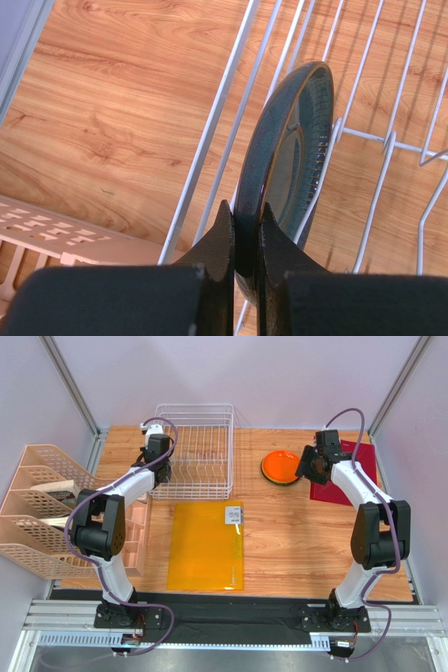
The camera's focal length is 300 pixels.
The depth of the spot at pixel <221, 226> is 0.109 m.
The distance from the camera to the spot at pixel <129, 117> is 0.280 m.
In the real scene, the spot at pixel <447, 205> and the spot at pixel <238, 52> are separated by 0.198 m, point to point.
The spot at pixel <382, 224> appears at a camera distance of 0.224 m.
